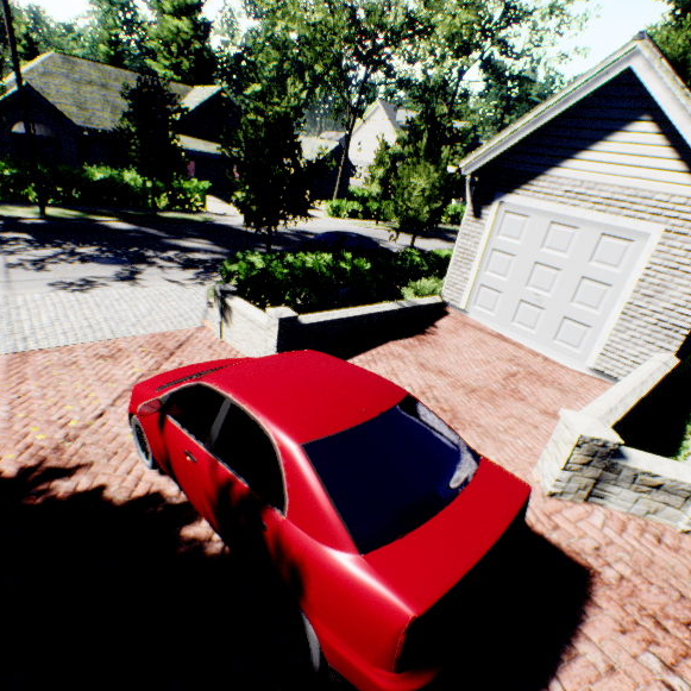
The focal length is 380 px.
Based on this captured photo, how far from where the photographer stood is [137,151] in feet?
58.4

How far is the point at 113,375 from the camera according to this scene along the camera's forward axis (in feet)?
23.4

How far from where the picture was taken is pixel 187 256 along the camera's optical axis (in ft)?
51.1

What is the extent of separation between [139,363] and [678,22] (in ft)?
84.6

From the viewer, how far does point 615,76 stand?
6749mm

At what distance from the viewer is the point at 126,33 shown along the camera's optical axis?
65228 millimetres

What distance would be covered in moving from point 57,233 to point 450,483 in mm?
18526

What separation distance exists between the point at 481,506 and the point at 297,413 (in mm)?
1476

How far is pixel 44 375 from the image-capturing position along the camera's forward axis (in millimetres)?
6968

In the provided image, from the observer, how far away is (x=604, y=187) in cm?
752

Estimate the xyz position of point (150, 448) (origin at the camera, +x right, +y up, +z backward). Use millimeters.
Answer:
(-2260, -1200, -4412)

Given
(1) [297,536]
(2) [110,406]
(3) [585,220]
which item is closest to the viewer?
(1) [297,536]

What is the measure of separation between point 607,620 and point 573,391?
5106 mm

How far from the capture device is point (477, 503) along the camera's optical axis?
266 centimetres

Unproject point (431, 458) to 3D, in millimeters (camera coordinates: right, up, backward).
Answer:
(654, -863, -2896)

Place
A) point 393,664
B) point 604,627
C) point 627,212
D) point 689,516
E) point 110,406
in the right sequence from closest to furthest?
point 393,664 < point 604,627 < point 689,516 < point 110,406 < point 627,212

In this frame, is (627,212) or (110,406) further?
(627,212)

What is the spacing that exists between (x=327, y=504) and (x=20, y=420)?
5594 millimetres

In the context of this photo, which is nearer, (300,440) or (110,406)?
(300,440)

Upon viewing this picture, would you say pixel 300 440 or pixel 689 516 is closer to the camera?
pixel 300 440

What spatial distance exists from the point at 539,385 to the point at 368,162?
182 ft

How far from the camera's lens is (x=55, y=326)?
8.93m

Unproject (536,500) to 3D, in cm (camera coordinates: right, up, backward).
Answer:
(211, -170, -416)
